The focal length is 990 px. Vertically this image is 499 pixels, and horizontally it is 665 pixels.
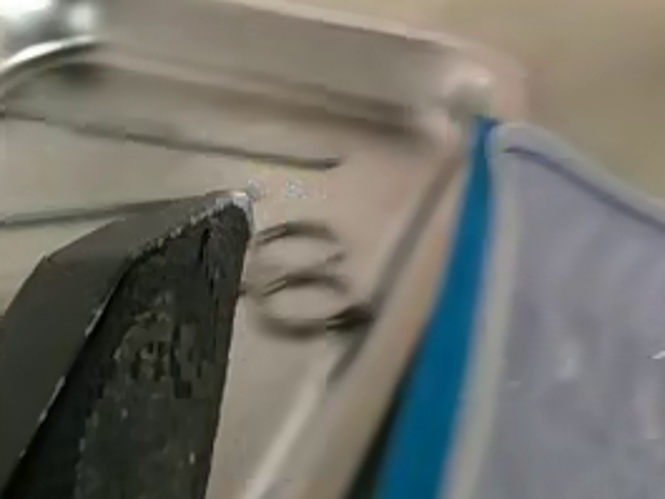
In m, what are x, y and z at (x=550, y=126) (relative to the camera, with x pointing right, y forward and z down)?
(0.073, 0.326, -0.041)

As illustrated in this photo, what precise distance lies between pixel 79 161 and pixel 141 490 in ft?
0.83

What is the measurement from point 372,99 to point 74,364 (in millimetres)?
277

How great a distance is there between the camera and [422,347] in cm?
23.0

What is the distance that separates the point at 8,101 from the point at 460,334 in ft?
0.65

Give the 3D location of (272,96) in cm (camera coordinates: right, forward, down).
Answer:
(-2.1, 34.8, -5.3)

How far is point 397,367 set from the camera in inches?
8.93

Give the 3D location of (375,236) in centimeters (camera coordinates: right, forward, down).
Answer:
(1.2, 27.5, -0.4)

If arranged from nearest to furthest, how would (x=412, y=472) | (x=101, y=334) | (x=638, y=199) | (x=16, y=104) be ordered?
(x=101, y=334) < (x=412, y=472) < (x=638, y=199) < (x=16, y=104)

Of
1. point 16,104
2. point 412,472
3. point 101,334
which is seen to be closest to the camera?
point 101,334

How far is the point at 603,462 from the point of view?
0.21 m

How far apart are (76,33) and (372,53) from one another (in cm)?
11.5

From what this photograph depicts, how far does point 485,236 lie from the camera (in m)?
0.25

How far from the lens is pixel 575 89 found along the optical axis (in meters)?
0.35

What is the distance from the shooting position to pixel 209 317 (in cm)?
9.2

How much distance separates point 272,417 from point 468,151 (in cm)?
11.7

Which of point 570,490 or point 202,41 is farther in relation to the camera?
point 202,41

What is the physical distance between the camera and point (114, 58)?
0.37 meters

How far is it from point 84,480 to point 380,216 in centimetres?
21.6

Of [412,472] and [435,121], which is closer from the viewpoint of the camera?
[412,472]

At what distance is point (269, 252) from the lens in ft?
0.91

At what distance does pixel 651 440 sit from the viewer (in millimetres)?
211

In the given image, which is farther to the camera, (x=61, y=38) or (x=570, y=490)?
(x=61, y=38)
